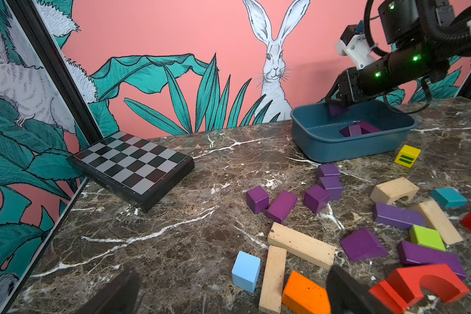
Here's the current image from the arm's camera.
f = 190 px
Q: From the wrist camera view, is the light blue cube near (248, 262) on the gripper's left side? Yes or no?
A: no
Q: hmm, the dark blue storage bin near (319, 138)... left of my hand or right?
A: Confirmed: right.
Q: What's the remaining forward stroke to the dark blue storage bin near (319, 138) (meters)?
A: Approx. 0.300 meters.
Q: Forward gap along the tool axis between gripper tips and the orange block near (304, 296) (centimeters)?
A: That'd be 6.6 centimeters.
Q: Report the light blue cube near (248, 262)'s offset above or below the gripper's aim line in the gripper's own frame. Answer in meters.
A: The up/down move of the end effector in its own frame that lines it up with the light blue cube near (248, 262) is 0.122 meters down.
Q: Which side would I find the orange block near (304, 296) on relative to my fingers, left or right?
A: Pretty sure it's right.
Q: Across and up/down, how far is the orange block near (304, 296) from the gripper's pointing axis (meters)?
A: Aligning the claw with the orange block near (304, 296) in gripper coordinates takes 0.080 meters to the right and 0.127 meters down.
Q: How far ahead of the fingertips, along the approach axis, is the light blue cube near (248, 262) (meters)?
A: Around 0.103 meters to go.
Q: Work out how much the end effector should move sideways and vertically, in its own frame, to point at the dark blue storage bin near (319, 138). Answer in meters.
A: You'd move 0.174 meters to the right and 0.037 meters down.
